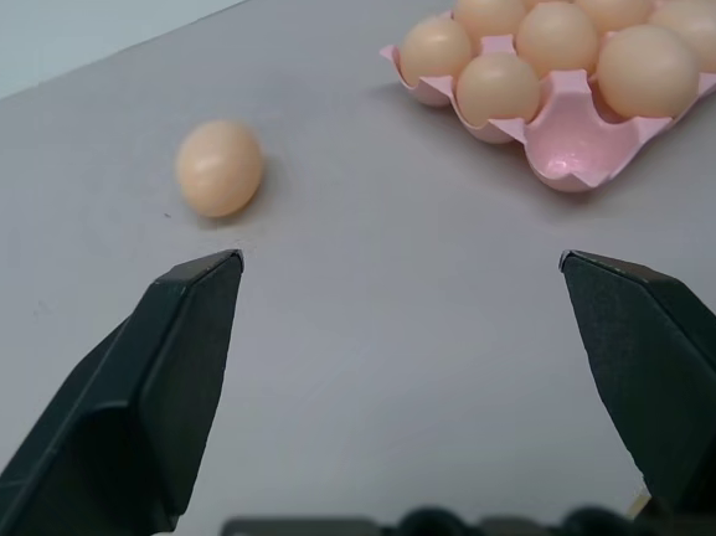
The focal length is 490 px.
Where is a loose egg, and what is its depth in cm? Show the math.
Position in the image: (220, 168)
Edge pixels: (203, 123), (236, 211)
Size in pixels = √((236 − 203)² + (211 − 123)²) = 94 px
Physical size ≈ 4.2 cm
Depth = focal length × physical size ÷ size in pixels = 490 × 4.2 ÷ 94 = 21.9 cm
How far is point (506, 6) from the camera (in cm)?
25.8
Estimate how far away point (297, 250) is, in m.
0.214
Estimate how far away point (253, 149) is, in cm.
22.2
